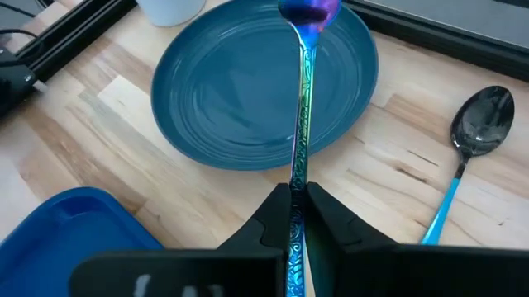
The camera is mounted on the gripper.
<question>From the wrist cam's point of view, where is the plate seen at 225,94 relative to the gripper's aim, horizontally and vertically? Measure in centimetres.</question>
<answer>left by 6.1 cm, up by 0.4 cm</answer>
<question>Checking alignment with the spoon seen at 482,123: does the arm go left or right?</question>
<answer>right</answer>
<question>How far is the spoon seen at 482,123 from me, looking through this camera? Measure in centimetres.</question>
<answer>roughly 23.1 cm</answer>
